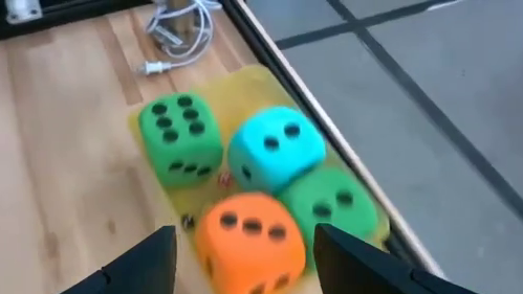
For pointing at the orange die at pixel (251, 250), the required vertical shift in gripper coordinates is down.
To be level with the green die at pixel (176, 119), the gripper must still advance 26.7 centimetres.
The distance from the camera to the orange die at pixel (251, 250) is 28.7 centimetres.
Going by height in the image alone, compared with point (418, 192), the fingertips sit lower.
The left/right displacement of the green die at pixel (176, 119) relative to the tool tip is 5.8 centimetres to the left.
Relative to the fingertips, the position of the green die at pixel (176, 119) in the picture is higher.
